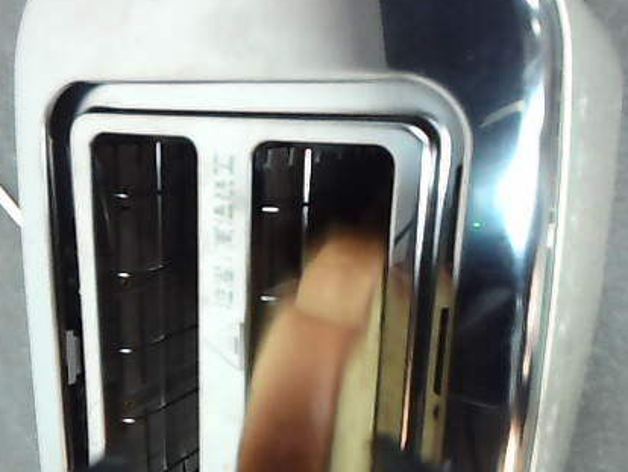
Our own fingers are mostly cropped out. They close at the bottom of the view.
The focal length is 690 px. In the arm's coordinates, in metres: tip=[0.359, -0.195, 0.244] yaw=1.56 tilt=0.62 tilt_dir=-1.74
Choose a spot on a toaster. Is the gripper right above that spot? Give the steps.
Toaster: at (225, 108)
Where the gripper would land: (263, 452)
Offset right in the image ≈ -0.038 m
Offset up in the image ≈ 0.067 m
Image right, in the arm's axes = (cos(yaw), sin(yaw)) = (cos(1.56), sin(1.56)) = (0.011, 1.000)
Image up, in the arm's axes = (-sin(yaw), cos(yaw)) = (-1.000, 0.011)
Move = offset right × image right + offset up × image up = -0.038 × (0.011, 1.000) + 0.067 × (-1.000, 0.011) = (-0.067, -0.037) m
Goal = tip + move = (0.359, -0.195) + (-0.067, -0.037) = (0.292, -0.232) m
Length of the move = √((-0.067)² + (-0.037)²) = 0.077 m
Lined up (within 0.02 m)? 0.077 ≥ 0.02, so no
